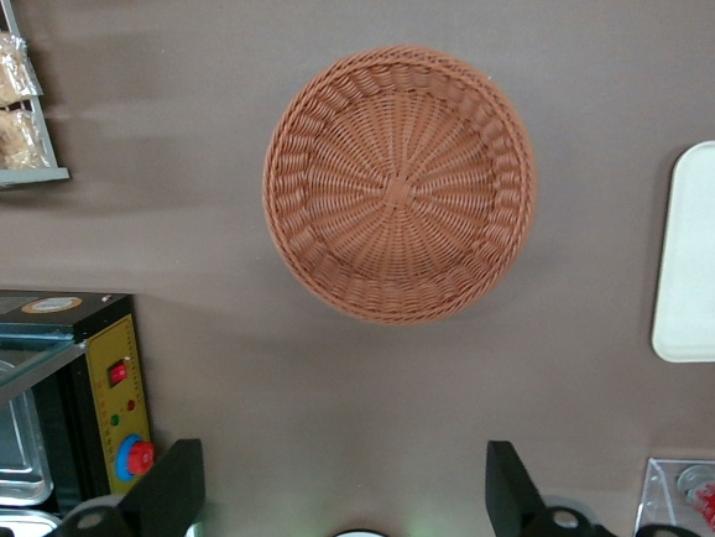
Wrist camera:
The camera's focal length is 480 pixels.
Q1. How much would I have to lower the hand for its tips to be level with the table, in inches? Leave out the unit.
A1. 17.3

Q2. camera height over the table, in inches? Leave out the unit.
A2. 22.8

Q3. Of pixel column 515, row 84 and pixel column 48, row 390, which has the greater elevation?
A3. pixel column 48, row 390

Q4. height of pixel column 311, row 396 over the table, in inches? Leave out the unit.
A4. 0.0

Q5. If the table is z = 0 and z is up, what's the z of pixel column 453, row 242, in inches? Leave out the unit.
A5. 0.6

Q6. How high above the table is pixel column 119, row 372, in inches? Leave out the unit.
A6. 2.2

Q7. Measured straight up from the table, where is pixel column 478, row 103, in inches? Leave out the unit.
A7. 1.7

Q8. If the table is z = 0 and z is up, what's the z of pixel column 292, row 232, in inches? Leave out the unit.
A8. 1.5

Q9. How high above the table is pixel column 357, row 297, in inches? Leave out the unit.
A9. 1.6

